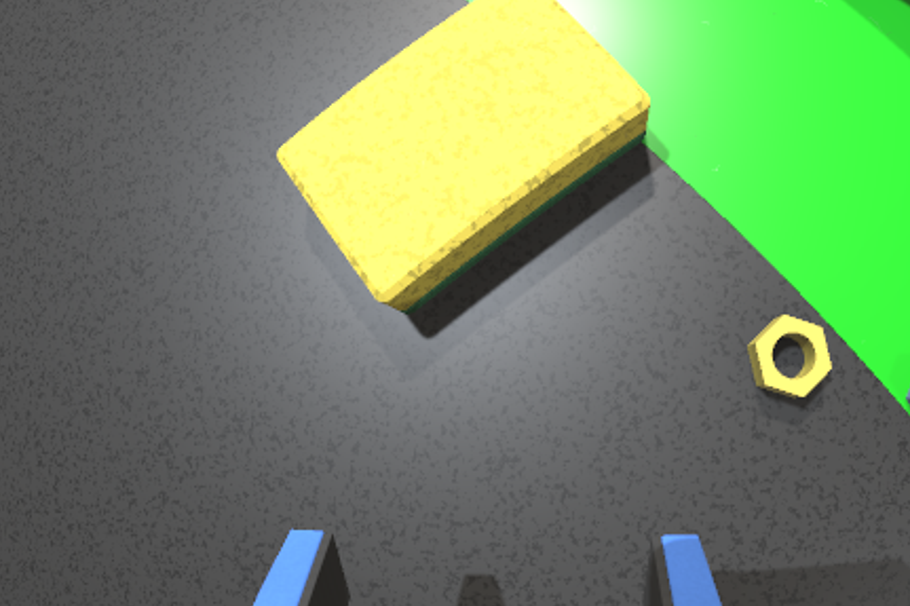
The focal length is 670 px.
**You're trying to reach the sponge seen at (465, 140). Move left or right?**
left

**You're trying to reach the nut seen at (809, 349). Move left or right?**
right

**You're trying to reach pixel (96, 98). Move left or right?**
left

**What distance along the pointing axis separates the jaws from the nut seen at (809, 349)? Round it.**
around 7 cm

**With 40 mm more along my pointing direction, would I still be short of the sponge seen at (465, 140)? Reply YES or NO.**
YES

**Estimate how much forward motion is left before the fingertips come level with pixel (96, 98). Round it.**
around 14 cm

